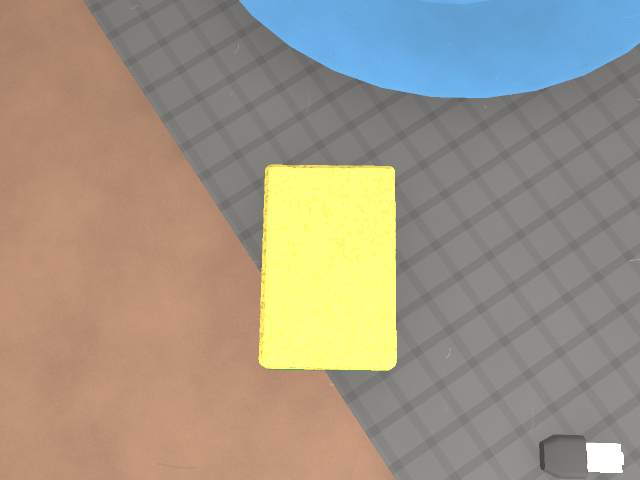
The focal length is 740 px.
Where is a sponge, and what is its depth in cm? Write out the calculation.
Position in the image: (328, 268)
Opposite edges: (327, 165), (327, 370)
Size in pixels = 370 - 165 = 205 px
Physical size ~ 8.8 cm
Distance = focal length * physical size / size in pixels = 740 * 8.8 / 205 = 31.8 cm
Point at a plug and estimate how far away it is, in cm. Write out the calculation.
Position in the image: (578, 457)
Opposite edges: (540, 456), (622, 456)
Size in pixels = 622 - 540 = 82 px
Physical size ~ 3.3 cm
Distance = focal length * physical size / size in pixels = 740 * 3.3 / 82 = 29.8 cm
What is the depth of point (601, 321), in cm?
33.2
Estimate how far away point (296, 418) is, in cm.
32.6
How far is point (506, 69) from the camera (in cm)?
34.2
